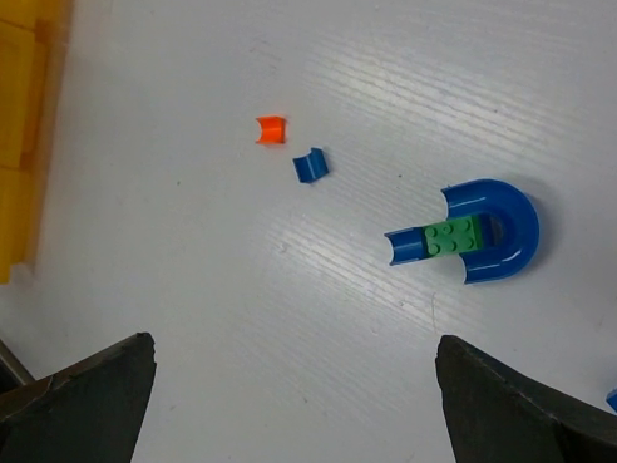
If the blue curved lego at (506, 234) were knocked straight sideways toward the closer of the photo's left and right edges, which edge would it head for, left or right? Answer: right
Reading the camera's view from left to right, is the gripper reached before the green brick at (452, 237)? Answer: yes
